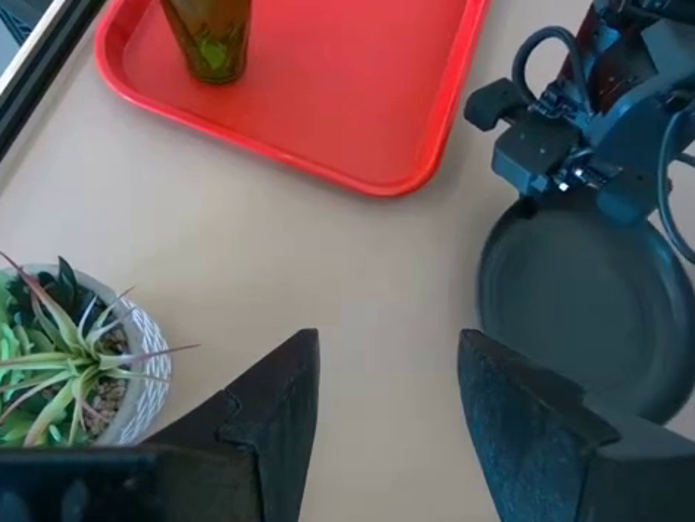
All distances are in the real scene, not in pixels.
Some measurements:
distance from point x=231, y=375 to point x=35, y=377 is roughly 18.7 cm
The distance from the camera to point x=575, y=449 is 6.1 cm.
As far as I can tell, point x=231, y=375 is 42.0 cm from the camera.
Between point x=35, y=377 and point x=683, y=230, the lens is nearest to point x=35, y=377.
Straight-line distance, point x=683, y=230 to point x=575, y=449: 60.8 cm.
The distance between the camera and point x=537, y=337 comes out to 46.6 cm.
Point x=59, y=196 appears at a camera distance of 43.3 cm.
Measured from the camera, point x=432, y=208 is 49.4 cm away.
